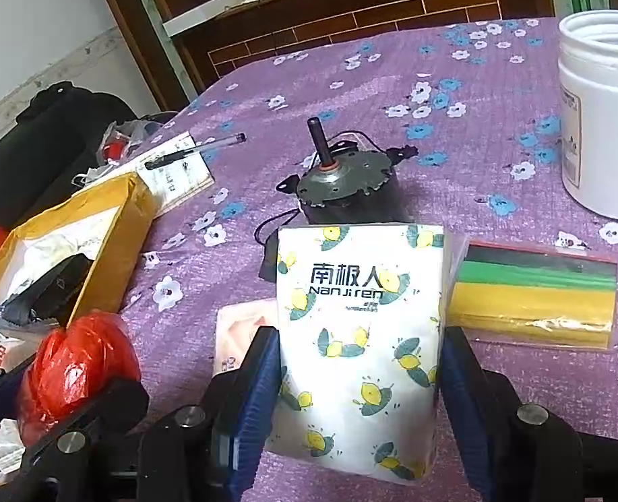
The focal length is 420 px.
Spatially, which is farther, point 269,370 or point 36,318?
point 36,318

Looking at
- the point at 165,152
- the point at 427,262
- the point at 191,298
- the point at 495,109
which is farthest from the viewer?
the point at 165,152

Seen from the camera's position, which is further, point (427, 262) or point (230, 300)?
point (230, 300)

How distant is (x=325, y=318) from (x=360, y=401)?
24mm

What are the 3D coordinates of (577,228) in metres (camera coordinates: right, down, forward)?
(0.152, -0.011, 0.200)

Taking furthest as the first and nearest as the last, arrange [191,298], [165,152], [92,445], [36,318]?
[165,152] > [191,298] > [36,318] > [92,445]

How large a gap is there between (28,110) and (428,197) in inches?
59.72

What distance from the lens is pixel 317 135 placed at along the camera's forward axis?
0.725 ft

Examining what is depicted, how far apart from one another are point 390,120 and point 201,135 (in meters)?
0.27

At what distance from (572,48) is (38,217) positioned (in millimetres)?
529

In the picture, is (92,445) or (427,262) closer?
(92,445)

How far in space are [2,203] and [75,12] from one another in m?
0.93

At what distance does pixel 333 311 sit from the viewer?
111 mm

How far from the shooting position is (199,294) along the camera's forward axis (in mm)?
283

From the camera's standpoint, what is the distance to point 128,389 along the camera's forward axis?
12.7 centimetres

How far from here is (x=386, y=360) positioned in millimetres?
103

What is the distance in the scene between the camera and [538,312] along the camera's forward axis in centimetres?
16.1

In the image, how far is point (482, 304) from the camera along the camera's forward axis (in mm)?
178

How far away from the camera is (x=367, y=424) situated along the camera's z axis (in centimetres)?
10.2

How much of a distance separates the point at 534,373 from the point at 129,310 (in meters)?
0.27

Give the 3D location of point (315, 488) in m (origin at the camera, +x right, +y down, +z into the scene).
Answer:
(0.000, 0.102, 0.158)

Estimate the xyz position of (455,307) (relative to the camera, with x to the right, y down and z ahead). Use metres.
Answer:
(0.068, 0.027, 0.186)

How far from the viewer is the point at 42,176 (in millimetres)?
1140
